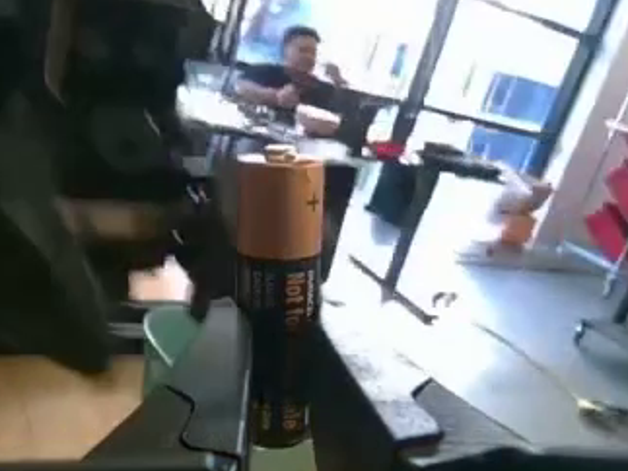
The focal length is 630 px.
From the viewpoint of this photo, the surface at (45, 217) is 16 cm away.
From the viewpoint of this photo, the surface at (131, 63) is 20 cm away.
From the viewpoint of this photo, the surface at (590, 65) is 469 cm away.
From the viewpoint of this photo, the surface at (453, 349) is 301 cm away.
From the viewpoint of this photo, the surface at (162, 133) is 21 cm away.
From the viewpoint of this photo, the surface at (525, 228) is 476 cm away.
